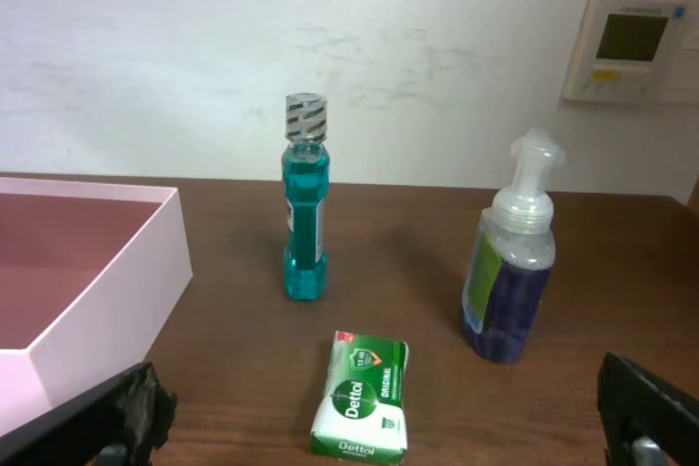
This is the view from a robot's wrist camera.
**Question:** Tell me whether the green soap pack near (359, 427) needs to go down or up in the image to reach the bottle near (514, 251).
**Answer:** Up.

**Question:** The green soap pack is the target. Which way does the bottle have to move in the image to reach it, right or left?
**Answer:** Left.

